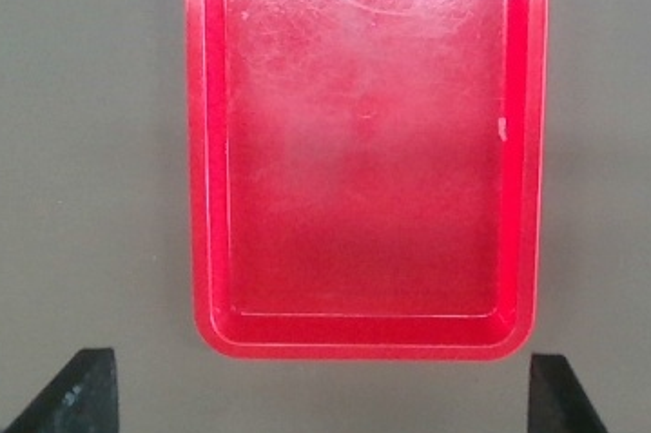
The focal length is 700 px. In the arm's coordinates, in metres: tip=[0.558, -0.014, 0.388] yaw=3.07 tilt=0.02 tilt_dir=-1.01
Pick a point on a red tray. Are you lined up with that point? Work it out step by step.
Red tray: pixel (361, 138)
Going straight down, the gripper lands at: (363, 138)
Offset right in the picture ~ -0.001 m
Offset up in the picture ~ 0.001 m
Picture right, in the arm's axes = (cos(yaw), sin(yaw)) = (cos(3.07), sin(3.07)) = (-0.997, 0.072)
Picture up, in the arm's axes = (-sin(yaw), cos(yaw)) = (-0.072, -0.997)
Move = offset right * picture right + offset up * picture up = -0.001 * (-0.997, 0.072) + 0.001 * (-0.072, -0.997) = (0.001, -0.001) m
New position = tip + move = (0.558, -0.014) + (0.001, -0.001) = (0.559, -0.015) m
Length of the move = sqrt(0.001**2 + (-0.001)**2) = 0.001 m
Lined up (within 0.02 m)? 0.001 < 0.02, so yes
